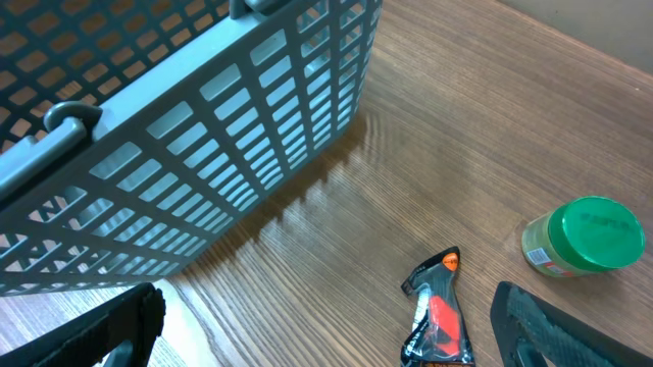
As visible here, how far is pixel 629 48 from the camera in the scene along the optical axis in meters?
0.44

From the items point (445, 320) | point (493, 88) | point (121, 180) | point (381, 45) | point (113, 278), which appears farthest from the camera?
point (381, 45)

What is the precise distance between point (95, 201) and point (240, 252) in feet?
0.72

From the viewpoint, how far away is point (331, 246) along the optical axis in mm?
388

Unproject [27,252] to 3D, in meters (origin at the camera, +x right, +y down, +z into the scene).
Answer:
(-0.165, 0.037, 0.180)

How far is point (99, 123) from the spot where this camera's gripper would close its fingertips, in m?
0.12

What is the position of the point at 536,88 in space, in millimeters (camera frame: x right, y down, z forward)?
(287, -132, 449)

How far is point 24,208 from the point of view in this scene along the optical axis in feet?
0.46

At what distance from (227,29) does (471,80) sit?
403 mm

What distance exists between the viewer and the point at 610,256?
28.1 centimetres

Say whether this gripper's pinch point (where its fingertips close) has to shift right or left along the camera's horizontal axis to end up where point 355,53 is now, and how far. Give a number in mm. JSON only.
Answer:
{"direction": "right", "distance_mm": 25}

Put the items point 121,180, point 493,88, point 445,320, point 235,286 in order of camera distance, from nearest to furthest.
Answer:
point 121,180 < point 445,320 < point 235,286 < point 493,88

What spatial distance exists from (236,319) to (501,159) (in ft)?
1.22

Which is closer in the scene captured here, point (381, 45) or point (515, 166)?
point (515, 166)

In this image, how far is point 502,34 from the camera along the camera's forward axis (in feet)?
1.60

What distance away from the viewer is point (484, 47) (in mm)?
482

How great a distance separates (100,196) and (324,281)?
248 mm

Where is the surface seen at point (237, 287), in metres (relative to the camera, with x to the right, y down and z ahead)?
(-0.103, 0.119, 0.378)

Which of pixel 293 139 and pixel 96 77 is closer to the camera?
pixel 293 139

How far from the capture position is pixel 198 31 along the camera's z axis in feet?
1.45

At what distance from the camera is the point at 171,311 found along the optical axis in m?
0.38

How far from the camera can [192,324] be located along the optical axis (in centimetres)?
36.8

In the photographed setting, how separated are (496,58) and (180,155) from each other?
0.46m

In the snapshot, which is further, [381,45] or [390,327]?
[381,45]

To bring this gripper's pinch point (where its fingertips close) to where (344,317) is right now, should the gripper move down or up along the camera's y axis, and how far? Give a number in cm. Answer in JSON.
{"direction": "down", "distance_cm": 11.1}

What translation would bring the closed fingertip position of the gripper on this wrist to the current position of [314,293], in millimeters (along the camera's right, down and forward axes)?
(-13, 88, 275)

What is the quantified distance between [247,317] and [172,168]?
0.22 meters
